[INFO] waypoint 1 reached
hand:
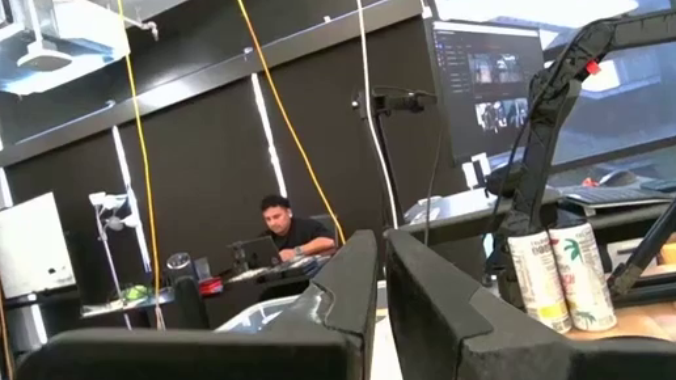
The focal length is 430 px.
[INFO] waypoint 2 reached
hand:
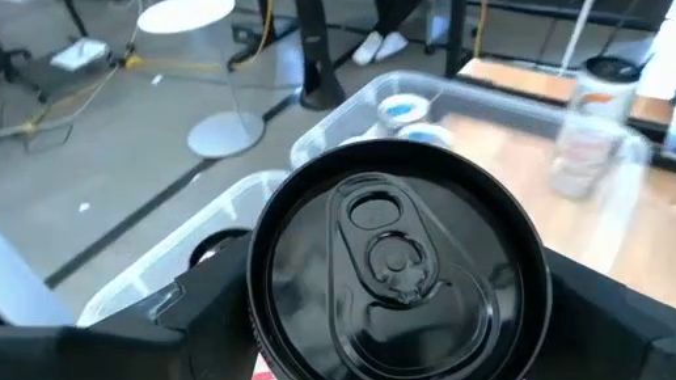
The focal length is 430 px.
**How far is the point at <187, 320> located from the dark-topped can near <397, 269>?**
Around 0.04 m.

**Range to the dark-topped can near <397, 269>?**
Approximately 0.08 m.

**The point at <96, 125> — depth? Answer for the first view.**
3.64 m from the camera.

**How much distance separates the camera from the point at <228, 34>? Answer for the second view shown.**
It's roughly 3.49 m from the lens.

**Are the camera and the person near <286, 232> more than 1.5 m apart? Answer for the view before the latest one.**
Yes.

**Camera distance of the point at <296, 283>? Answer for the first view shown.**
It's roughly 2.40 m from the lens.

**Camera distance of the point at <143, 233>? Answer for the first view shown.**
Looks like 3.56 m.

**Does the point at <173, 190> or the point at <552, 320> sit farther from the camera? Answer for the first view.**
I think the point at <173, 190>.

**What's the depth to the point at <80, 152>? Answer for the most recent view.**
2.40 m from the camera.

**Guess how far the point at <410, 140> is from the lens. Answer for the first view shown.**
I'd say 2.98 m.

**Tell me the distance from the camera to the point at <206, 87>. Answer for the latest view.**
Roughly 2.84 m.

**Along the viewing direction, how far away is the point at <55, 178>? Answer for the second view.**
About 2.24 m from the camera.

